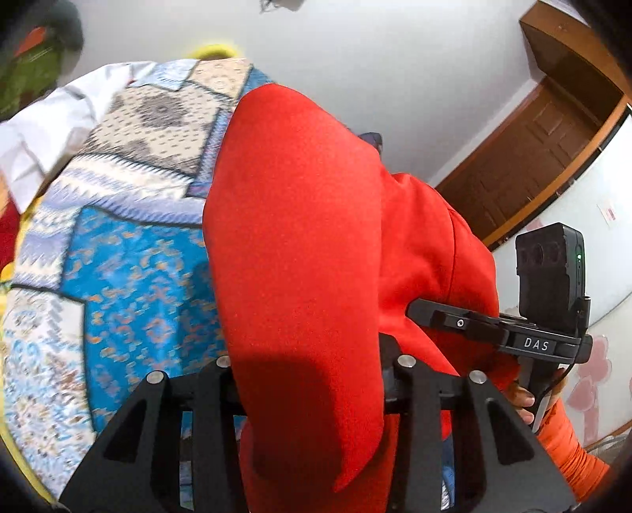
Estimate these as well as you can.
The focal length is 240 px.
Q1. Give me the range from the camera to the point at (x=401, y=130). [cm]
A1. That's 158.9 cm.

Q2. Give the pixel coordinates of the patterned bedspread.
A2. (x=130, y=276)

